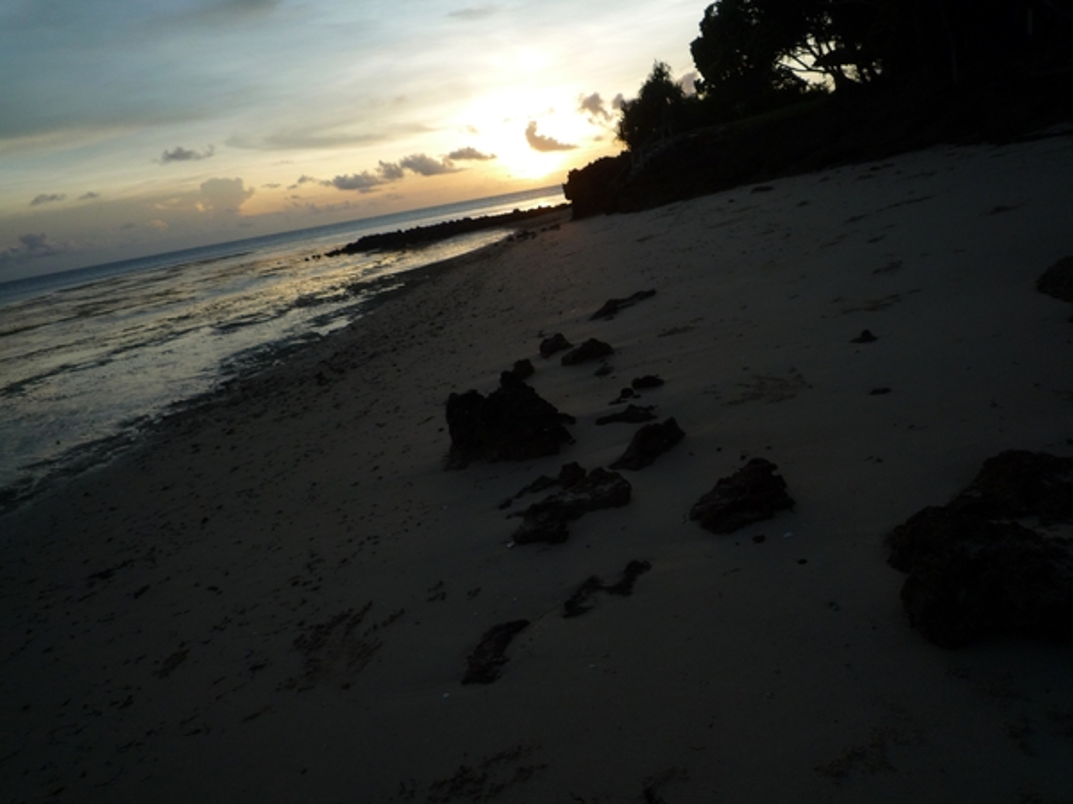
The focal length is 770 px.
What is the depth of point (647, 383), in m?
5.421
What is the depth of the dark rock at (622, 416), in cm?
503.0
